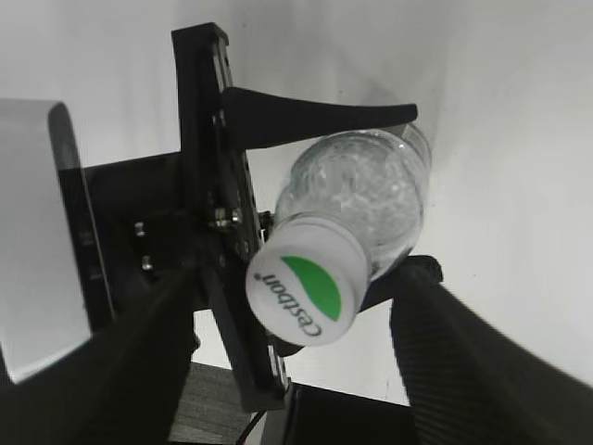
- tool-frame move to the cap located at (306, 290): Right 3mm; up 6mm; back 3mm
